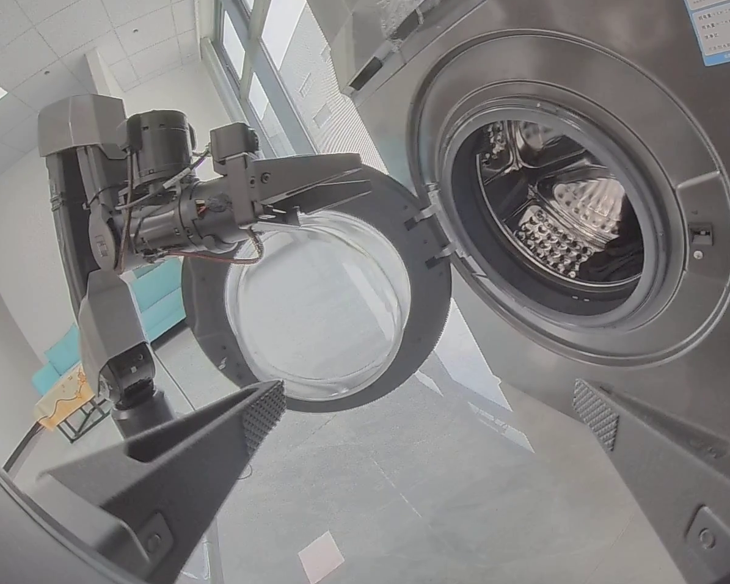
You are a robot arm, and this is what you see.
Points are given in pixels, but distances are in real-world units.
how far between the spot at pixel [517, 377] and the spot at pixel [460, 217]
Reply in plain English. It comes to 42 centimetres.
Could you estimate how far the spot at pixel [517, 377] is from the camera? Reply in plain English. Around 66 centimetres.
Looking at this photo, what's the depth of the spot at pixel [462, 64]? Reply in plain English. 26 centimetres or so.
